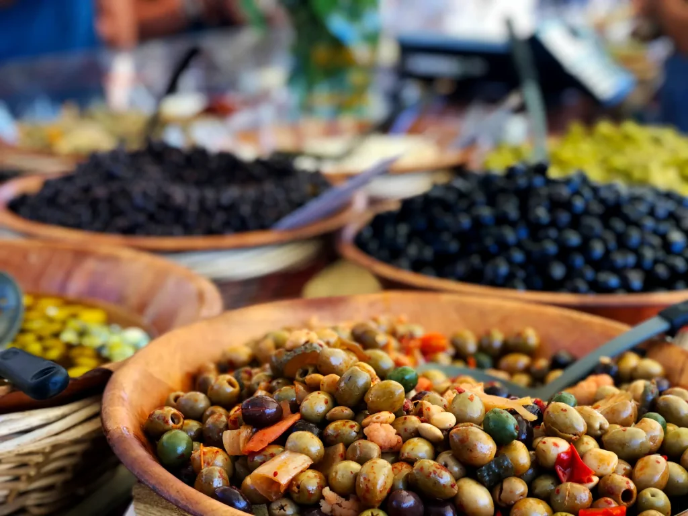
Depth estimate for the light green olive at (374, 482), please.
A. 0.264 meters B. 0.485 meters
B
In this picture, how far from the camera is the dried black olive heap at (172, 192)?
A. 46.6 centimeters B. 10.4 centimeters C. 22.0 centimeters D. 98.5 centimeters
D
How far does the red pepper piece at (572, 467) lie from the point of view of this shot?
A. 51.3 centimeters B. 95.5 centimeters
A
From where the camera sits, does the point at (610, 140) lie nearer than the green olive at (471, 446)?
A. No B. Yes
A
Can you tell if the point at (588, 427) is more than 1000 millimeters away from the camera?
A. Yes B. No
B
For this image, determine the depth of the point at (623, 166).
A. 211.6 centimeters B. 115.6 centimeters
B
